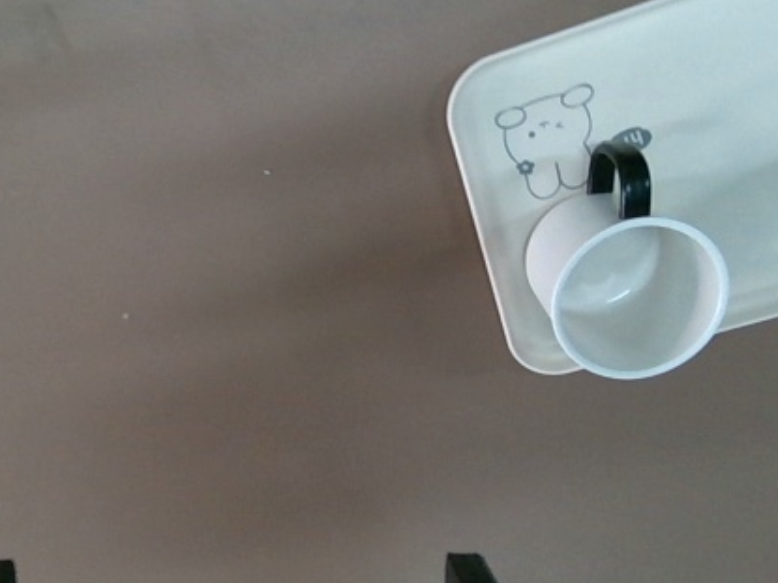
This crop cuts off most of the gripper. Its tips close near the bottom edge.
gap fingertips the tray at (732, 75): 42.7 cm
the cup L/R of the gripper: Right
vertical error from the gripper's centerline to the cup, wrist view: Up: 4.3 cm
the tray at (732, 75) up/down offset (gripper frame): Up: 17.0 cm
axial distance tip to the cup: 31.9 cm
